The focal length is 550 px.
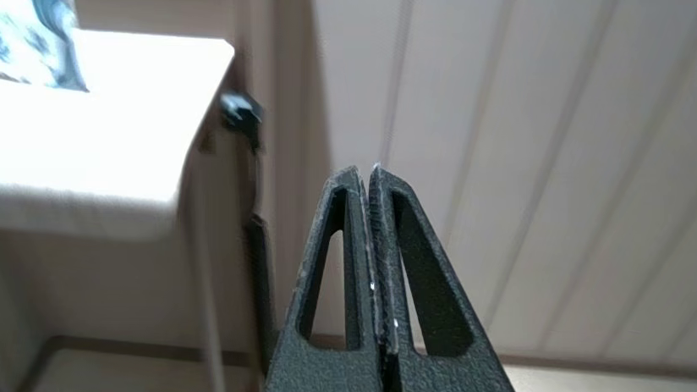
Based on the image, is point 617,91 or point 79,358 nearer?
point 617,91

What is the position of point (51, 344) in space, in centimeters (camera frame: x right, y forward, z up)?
(-67.4, 119.3, -33.5)

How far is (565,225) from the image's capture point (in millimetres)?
960

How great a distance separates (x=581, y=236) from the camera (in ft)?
3.198

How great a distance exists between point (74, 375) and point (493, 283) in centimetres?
91.0

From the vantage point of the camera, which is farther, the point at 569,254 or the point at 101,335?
the point at 101,335

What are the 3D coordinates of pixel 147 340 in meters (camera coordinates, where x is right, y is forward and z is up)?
(-0.452, 1.197, -0.324)

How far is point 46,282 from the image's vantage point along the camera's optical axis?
1.091 m

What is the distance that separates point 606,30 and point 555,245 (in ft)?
1.334

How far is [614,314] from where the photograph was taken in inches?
43.67

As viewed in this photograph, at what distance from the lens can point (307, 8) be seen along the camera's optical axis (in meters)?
0.730

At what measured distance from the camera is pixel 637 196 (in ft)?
2.978

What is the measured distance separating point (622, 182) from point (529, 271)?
0.245m

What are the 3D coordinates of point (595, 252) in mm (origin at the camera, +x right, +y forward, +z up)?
(441, 998, -101)

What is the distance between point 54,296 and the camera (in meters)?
1.121

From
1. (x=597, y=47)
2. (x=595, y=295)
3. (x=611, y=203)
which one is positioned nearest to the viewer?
(x=597, y=47)

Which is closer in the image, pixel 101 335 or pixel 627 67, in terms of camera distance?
pixel 627 67

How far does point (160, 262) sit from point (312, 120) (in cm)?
42.9

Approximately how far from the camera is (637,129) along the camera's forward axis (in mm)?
823

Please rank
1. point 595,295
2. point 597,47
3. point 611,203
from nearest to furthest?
point 597,47
point 611,203
point 595,295

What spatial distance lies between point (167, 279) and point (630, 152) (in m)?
0.834

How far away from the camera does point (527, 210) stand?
943mm

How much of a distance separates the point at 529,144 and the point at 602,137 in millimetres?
105
